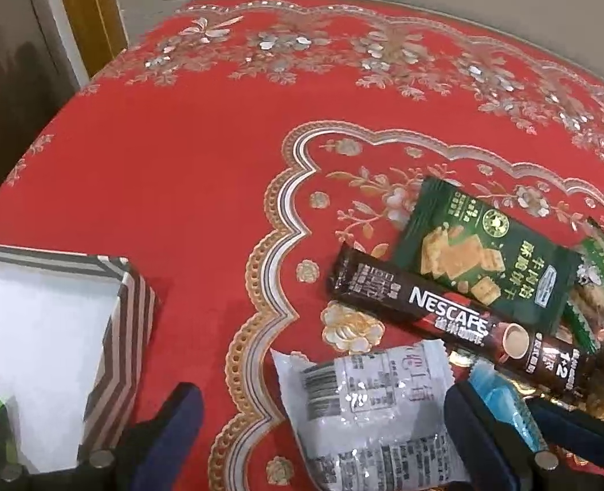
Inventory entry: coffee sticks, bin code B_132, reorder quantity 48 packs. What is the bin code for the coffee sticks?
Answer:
The bin code for the coffee sticks is B_132.
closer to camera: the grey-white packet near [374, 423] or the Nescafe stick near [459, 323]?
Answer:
The grey-white packet.
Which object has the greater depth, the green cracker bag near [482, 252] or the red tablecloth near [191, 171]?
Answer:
The red tablecloth.
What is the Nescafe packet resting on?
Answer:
The Nescafe packet is lying on the table among other snack packets, partly over the green packet.
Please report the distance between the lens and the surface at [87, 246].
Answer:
About 17.4 centimeters.
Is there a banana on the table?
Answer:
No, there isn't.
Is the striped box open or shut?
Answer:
Open at the top
